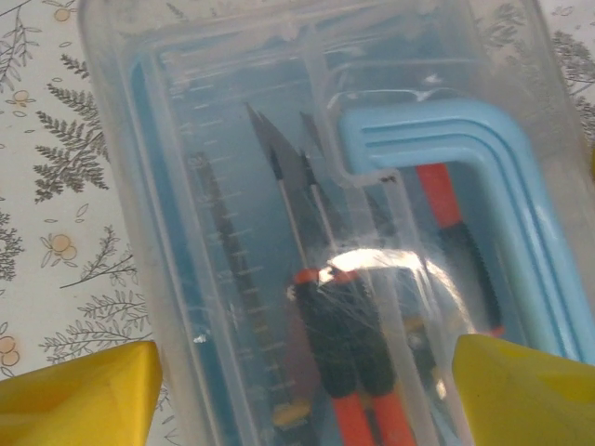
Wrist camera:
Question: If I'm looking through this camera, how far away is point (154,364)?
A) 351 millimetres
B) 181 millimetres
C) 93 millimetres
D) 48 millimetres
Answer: C)

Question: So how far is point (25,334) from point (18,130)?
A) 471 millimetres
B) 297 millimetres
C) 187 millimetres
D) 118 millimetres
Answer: D)

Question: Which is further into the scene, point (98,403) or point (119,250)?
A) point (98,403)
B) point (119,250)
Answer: B)

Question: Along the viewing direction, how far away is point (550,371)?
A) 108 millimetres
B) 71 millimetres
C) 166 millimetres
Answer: B)

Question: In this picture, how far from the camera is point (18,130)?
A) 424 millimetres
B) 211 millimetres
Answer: B)

